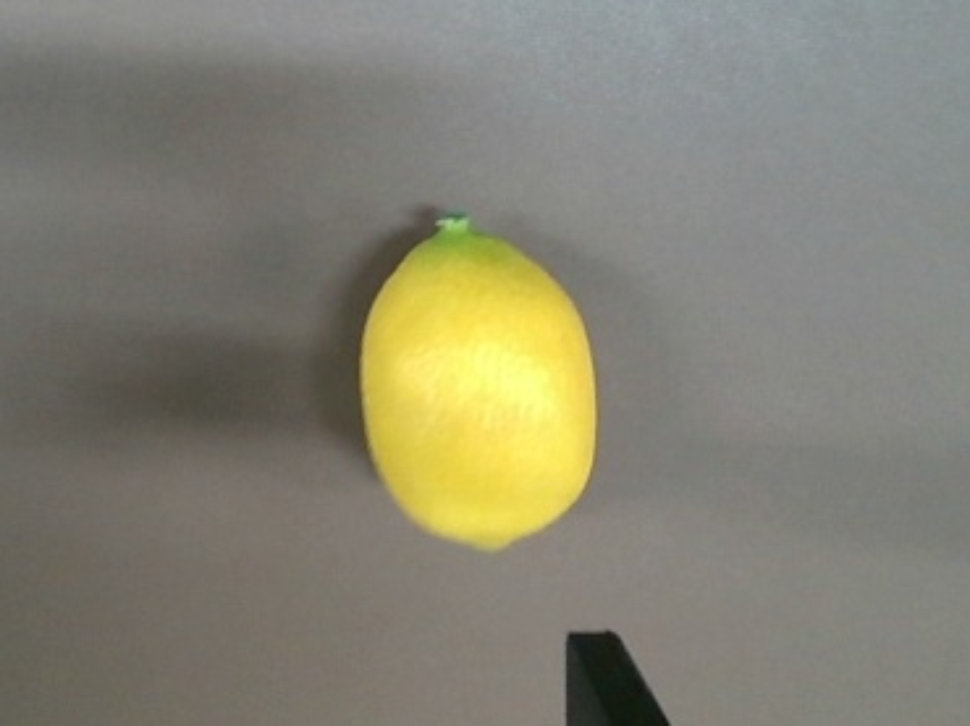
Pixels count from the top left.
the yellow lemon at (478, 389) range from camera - 0.233 m.
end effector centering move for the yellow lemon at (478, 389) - Right: 0.044 m, up: 0.026 m.
